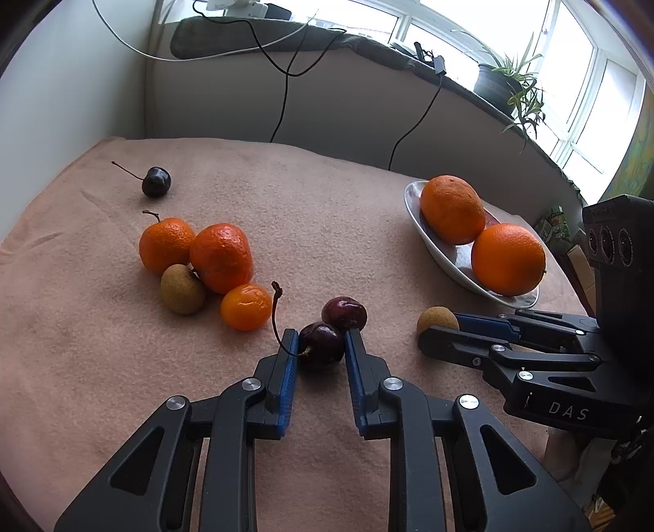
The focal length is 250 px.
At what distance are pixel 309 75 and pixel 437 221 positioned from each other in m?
0.328

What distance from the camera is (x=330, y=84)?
340 millimetres

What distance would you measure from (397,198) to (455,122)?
1.058ft

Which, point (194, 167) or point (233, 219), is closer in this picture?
point (233, 219)

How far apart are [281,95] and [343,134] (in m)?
0.134

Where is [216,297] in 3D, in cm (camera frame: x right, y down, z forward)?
(-6.0, 1.4, 13.3)

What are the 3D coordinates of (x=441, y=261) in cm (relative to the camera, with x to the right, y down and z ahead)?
(9.5, -0.8, 18.4)

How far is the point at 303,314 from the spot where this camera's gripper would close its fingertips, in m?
0.020

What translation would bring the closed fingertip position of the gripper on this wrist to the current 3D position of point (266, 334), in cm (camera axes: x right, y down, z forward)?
(-2.9, -0.2, -0.2)

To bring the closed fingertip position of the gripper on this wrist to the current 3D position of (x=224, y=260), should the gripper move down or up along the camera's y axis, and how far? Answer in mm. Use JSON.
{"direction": "up", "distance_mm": 41}

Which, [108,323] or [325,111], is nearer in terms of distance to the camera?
[108,323]

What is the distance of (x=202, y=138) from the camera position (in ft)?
0.873

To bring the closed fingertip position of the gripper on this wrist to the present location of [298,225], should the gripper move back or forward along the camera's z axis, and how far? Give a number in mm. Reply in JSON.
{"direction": "forward", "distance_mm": 65}

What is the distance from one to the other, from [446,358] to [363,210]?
15.9cm

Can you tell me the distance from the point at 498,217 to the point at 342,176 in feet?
1.035

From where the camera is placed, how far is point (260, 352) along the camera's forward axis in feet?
0.395

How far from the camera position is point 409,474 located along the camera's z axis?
0.138 ft

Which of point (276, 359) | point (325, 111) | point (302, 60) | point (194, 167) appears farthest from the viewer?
point (325, 111)

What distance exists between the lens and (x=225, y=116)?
0.357 m

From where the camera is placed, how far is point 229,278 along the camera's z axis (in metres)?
0.125

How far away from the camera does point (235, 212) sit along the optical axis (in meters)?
0.188

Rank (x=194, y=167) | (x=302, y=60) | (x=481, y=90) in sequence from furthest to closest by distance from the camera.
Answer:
(x=481, y=90), (x=302, y=60), (x=194, y=167)

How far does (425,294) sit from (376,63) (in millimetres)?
400

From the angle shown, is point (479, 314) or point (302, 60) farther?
point (302, 60)

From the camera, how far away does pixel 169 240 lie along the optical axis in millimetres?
121

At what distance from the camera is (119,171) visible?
18.7 cm

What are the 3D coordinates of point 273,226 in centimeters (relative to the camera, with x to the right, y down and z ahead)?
(-3.7, -3.5, 18.7)
